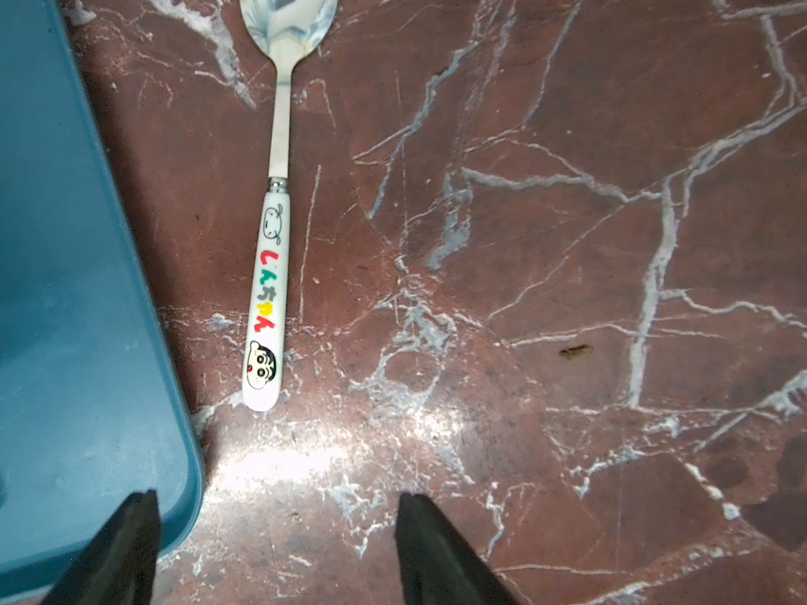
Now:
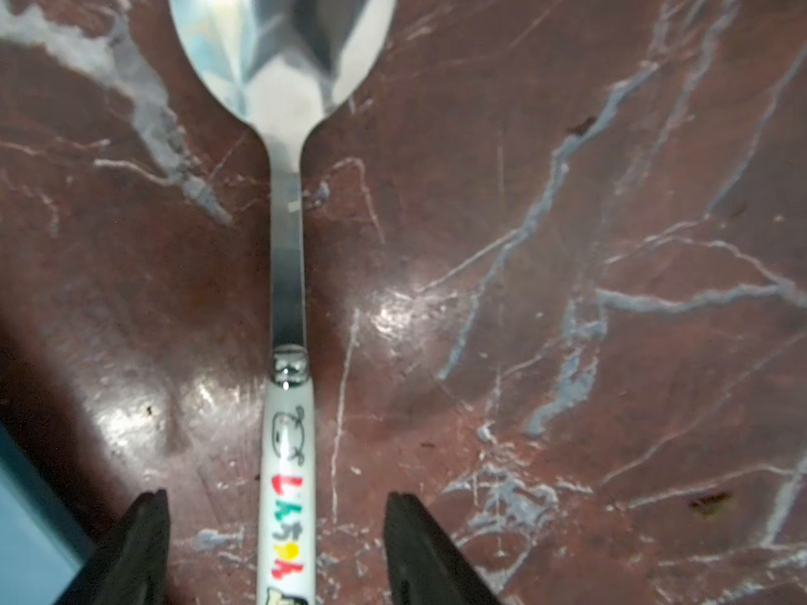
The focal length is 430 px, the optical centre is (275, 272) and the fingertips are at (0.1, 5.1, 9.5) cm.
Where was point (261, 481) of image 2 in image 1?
[255, 263]
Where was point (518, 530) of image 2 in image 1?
[430, 353]
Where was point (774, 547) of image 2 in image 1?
[642, 410]
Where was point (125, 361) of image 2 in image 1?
[190, 182]
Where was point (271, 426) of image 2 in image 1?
[264, 219]
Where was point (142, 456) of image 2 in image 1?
[189, 248]
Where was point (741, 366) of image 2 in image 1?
[571, 234]
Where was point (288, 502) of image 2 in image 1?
[268, 270]
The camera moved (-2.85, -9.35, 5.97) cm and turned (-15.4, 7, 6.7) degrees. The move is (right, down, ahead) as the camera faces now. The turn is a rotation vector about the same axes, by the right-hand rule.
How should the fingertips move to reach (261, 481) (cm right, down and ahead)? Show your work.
Match in image 1: (255, 263)
Lens distortion: small
Without the rotation = (255, 263) rotated by (15.4, -7, -6.7) degrees = (192, 149)
Shift in y = 149 - 481 = -332 px
Pixels from centre = 149 - 272 = -123 px
Depth = (focal length * move down - pixels from centre * move ahead) / shift = (430 * (-9.35) - (-123) * 5.97) / (-332) = (-4020.5 - (-734.31)) / (-332) = -3286.19 / (-332) = 9.9 cm
Right of the camera ~ -0.3 cm
Down from the camera ~ 4.5 cm
From the fingertips = (right, down, depth) - fingertips = (-0.3, 4.5, 9.9) - (0.1, 5.1, 9.5) = (-0.4, -0.6, 0.4) cm
Between the fingers? maybe
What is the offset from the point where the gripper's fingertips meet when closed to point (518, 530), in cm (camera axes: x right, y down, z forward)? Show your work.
Match in image 1: (430, 353)
Lens distortion: small
Without the rotation = (430, 353) rotated by (15.4, -7, -6.7) degrees = (373, 221)
Shift in y = 221 - 530 = -309 px
Pixels from centre = 221 - 272 = -51 px
Depth = (focal length * move down - pixels from centre * move ahead) / shift = (430 * (-9.35) - (-51) * 5.97) / (-309) = (-4020.5 - (-304.47)) / (-309) = -3716.03 / (-309) = 12.0 cm
Right of the camera ~ 6.8 cm
Down from the camera ~ 6.7 cm
From the fingertips = (right, down, depth) - fingertips = (6.8, 6.7, 12.0) - (0.1, 5.1, 9.5) = (6.7, 1.6, 2.5) cm
Between the fingers? no
